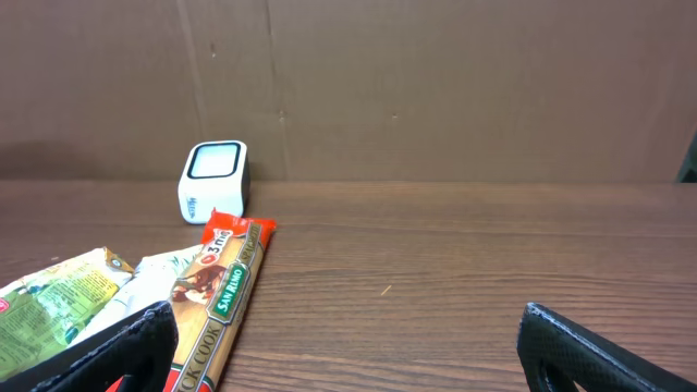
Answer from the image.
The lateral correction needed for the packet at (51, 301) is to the left.
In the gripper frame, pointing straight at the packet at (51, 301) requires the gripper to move down.
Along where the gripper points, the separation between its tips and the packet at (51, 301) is 0.145 m.
